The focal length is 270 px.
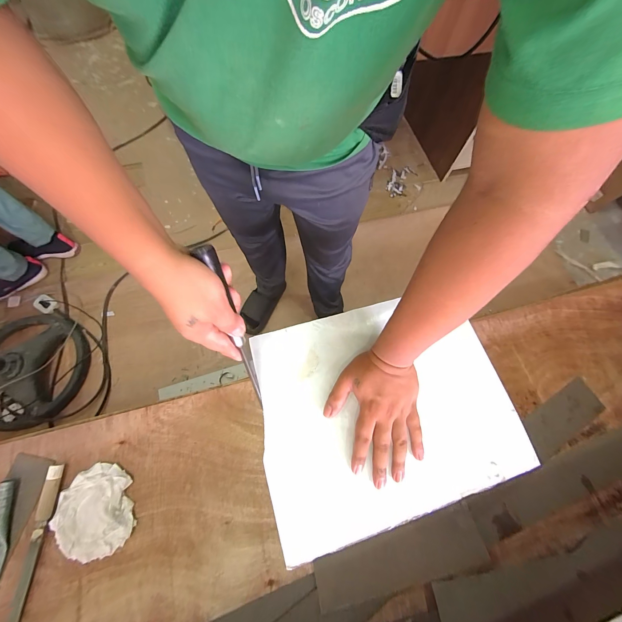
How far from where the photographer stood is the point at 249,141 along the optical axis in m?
0.308

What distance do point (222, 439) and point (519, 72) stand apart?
30.18 inches

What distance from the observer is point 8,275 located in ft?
3.228

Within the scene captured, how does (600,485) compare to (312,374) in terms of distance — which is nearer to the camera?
(312,374)

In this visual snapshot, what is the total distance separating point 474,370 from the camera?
0.442 metres

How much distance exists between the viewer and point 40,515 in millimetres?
585

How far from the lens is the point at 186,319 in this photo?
26.9 cm

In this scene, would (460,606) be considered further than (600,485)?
No

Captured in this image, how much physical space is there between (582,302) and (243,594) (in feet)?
4.091

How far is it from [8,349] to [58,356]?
16.9cm

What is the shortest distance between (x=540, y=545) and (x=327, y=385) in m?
0.701

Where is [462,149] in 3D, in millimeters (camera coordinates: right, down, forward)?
(726, -775, 1312)

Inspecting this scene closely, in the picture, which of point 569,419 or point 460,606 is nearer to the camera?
point 460,606

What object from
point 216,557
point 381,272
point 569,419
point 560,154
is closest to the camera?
point 560,154

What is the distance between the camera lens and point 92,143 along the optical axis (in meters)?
0.242

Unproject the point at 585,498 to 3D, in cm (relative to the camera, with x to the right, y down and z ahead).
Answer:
(65.8, 45.0, 65.7)

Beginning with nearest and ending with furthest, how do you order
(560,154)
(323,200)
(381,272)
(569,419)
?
(560,154)
(323,200)
(569,419)
(381,272)

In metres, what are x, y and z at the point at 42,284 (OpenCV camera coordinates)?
(-1.080, -0.108, 1.105)

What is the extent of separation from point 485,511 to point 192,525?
67.9 cm

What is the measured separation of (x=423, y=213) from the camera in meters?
1.368

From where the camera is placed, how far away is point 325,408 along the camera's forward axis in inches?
15.24

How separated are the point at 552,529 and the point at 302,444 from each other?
713 millimetres

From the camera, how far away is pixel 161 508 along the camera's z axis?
0.622 meters
